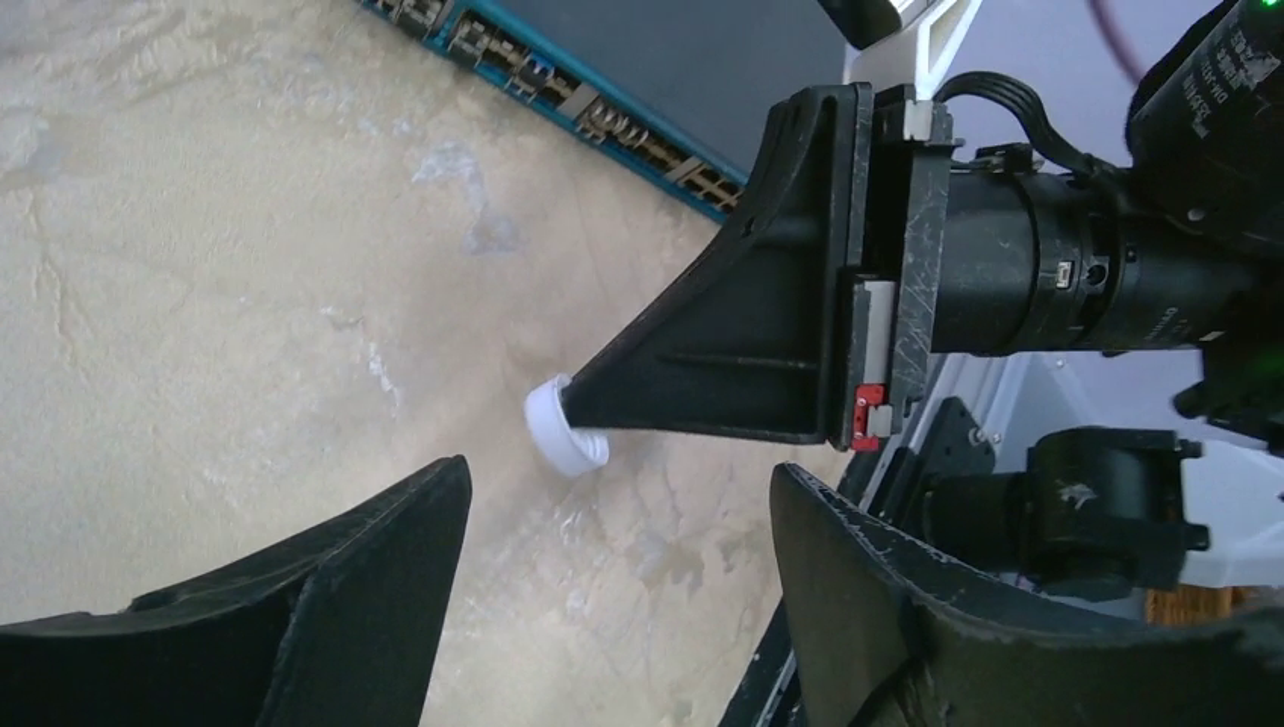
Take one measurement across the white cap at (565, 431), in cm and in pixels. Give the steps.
Real size ≈ 2.9 cm
Edge pixels: (538, 388), (589, 470)
Apparent size = √((589 - 538)² + (470 - 388)²) = 97 px
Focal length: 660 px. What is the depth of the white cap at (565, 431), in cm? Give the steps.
Distance = focal length · real size / apparent size = 660 · 2.9 / 97 = 19.7 cm
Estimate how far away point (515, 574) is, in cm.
27.5
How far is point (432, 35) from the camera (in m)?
0.289
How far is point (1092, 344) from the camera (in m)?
0.198
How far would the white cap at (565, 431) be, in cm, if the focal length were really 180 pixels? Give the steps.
Distance = focal length · real size / apparent size = 180 · 2.9 / 97 = 5.4 cm
